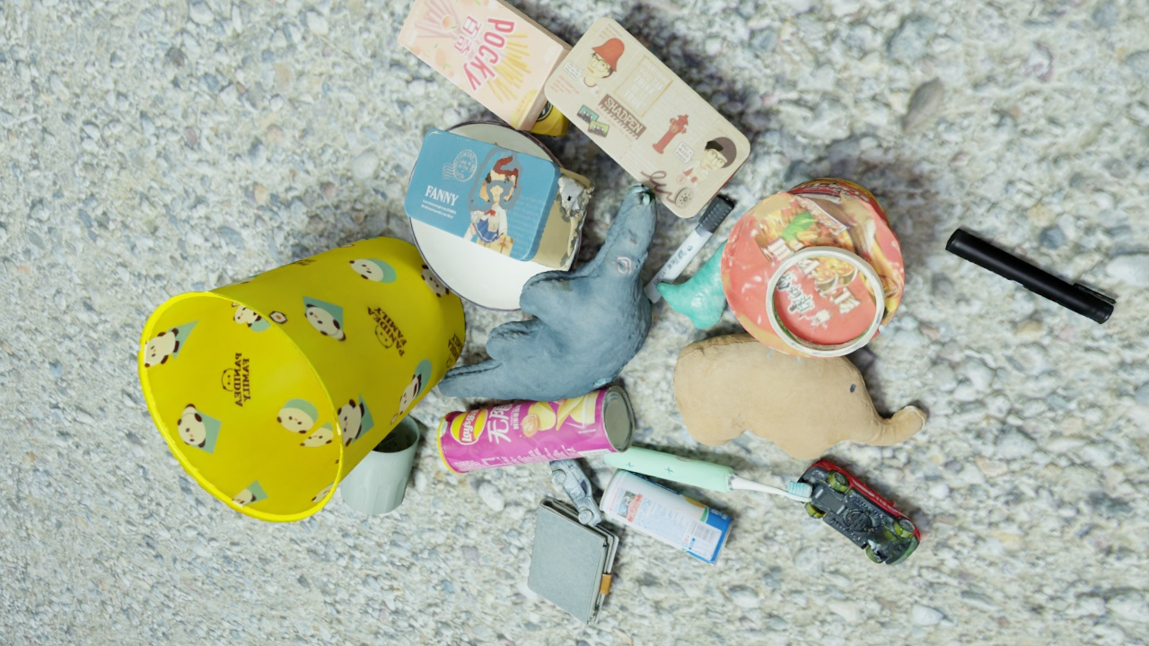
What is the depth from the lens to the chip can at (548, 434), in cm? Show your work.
Edges: (437, 447), (634, 416)
Real size across the view ≈ 21.4 cm
Size in the image = sqrt((634 - 437)^2 + (447 - 416)^2) = 199 px
Focal length ≈ 820 px
Distance from the camera = focal length * real size / size in the image = 820 * 21.4 / 199 = 88.2 cm
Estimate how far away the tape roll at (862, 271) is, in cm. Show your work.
Edges: (764, 301), (885, 301)
Real size across the view ≈ 9.1 cm
Size in the image = 885 - 764 = 121 px
Distance from the camera = focal length * real size / size in the image = 820 * 9.1 / 121 = 61.7 cm
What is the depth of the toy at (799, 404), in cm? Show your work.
Edges: (673, 382), (926, 419)
Real size across the view ≈ 23.2 cm
Size in the image = sqrt((926 - 673)^2 + (419 - 382)^2) = 256 px
Distance from the camera = focal length * real size / size in the image = 820 * 23.2 / 256 = 74.3 cm
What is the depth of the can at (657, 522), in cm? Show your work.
Edges: (605, 488), (725, 541)
Real size across the view ≈ 13.8 cm
Size in the image = sqrt((725 - 605)^2 + (541 - 488)^2) = 131 px
Distance from the camera = focal length * real size / size in the image = 820 * 13.8 / 131 = 86.4 cm
